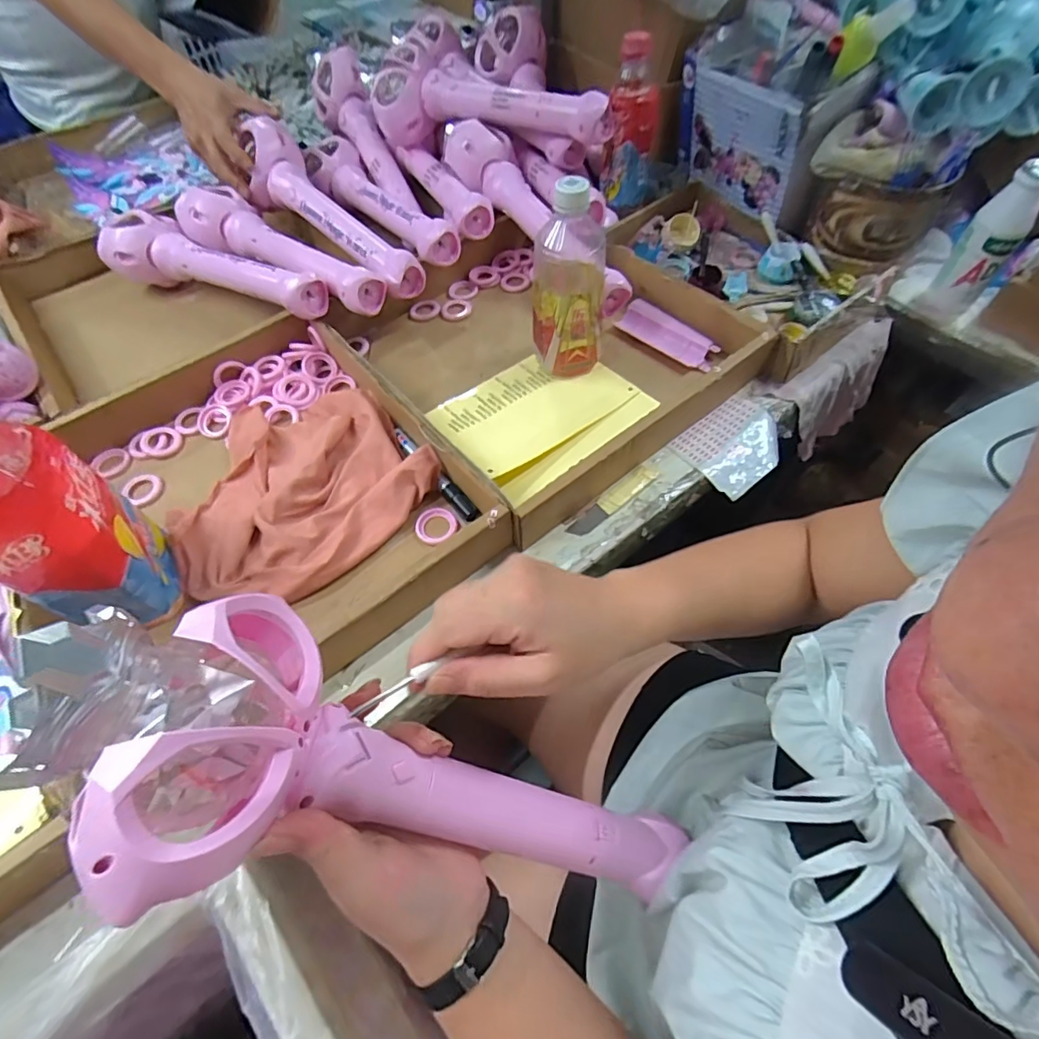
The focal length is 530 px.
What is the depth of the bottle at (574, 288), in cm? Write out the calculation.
Edge pixels: (573, 175), (564, 377)
Actual size ≈ 20.4 cm
Apparent size = √((573 - 564)² + (377 - 175)²) = 202 px
Depth = focal length · actual size / apparent size = 530 · 20.4 / 202 = 53.5 cm
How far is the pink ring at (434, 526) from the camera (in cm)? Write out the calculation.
Edge pixels: (414, 526), (459, 526)
Actual size ≈ 4.1 cm
Apparent size = 459 - 414 = 45 px
Depth = focal length · actual size / apparent size = 530 · 4.1 / 45 = 48.3 cm
